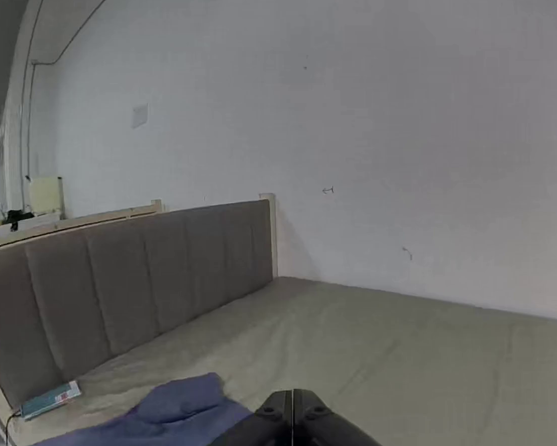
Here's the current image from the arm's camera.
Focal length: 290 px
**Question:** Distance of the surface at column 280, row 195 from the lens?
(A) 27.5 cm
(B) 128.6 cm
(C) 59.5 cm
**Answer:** B

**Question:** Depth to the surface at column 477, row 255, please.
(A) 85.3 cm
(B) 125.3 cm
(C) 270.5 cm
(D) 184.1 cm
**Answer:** A

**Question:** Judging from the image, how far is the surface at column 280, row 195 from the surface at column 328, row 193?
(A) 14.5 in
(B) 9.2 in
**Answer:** B

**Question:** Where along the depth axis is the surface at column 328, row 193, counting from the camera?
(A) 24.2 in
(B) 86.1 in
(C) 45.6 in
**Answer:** C

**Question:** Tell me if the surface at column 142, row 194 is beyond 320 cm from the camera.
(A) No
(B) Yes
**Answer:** A

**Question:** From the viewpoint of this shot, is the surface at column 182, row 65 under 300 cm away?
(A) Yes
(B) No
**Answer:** A

